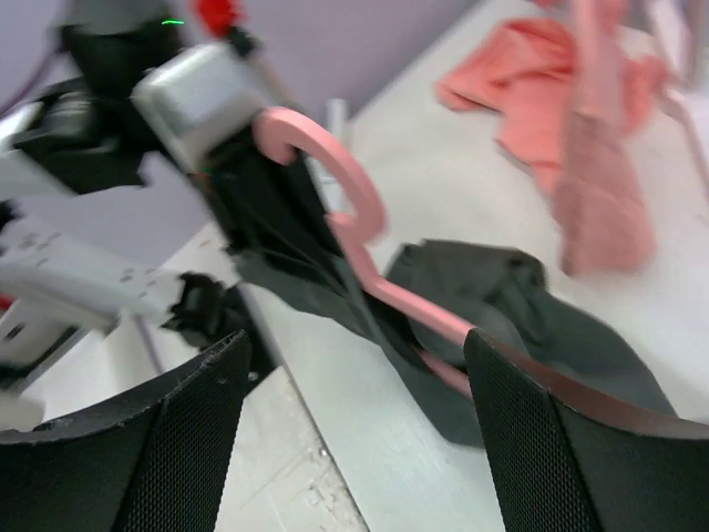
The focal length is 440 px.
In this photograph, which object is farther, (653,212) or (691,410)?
(653,212)

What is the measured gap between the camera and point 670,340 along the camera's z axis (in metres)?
0.42

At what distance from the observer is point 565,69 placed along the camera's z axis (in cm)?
59.4

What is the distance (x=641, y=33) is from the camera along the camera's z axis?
1.989 feet

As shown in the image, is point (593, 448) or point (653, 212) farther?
point (653, 212)

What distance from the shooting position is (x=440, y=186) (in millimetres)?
650

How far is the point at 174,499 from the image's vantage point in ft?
0.27

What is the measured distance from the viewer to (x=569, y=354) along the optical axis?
1.364ft

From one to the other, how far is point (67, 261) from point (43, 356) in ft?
2.36

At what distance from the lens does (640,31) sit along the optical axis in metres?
0.61

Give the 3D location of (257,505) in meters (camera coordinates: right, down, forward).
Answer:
(-0.132, 0.292, 0.541)

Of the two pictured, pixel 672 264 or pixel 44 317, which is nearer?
pixel 672 264

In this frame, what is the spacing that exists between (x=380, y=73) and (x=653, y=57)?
1.541 feet

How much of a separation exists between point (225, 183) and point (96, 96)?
117 millimetres

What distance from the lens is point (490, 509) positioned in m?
0.43

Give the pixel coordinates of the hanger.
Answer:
(367, 203)

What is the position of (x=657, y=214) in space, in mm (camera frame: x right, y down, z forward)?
(330, -66, 484)

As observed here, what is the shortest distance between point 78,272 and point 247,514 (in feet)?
1.17
